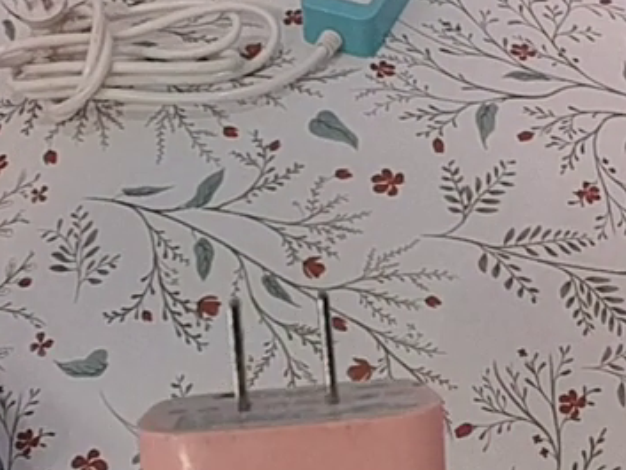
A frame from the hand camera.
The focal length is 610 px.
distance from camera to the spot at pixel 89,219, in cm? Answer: 31.2 cm.
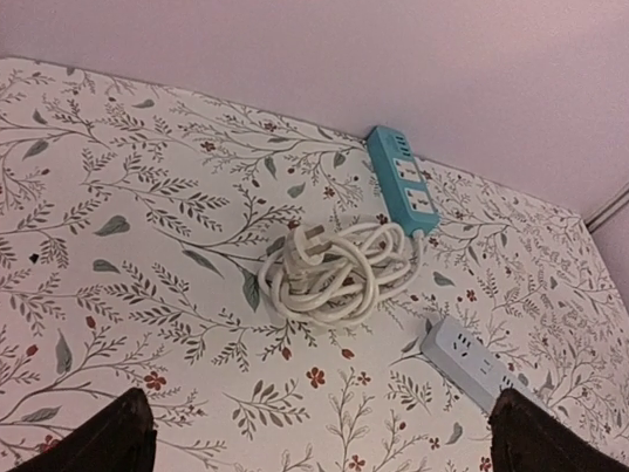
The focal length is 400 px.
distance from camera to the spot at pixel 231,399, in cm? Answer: 27.5 cm.
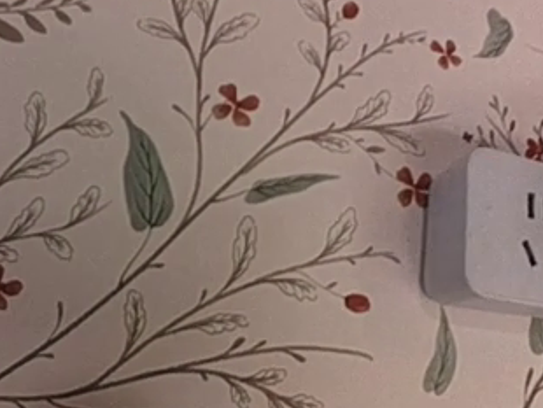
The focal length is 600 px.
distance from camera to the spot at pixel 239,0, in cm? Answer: 18.9 cm.
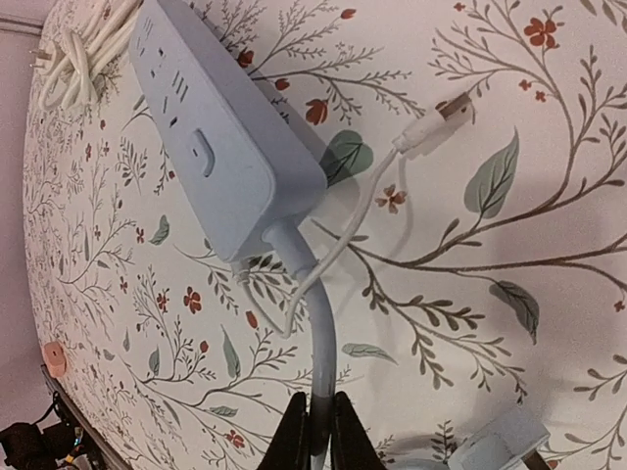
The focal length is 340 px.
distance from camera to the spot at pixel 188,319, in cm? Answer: 19.3 cm.
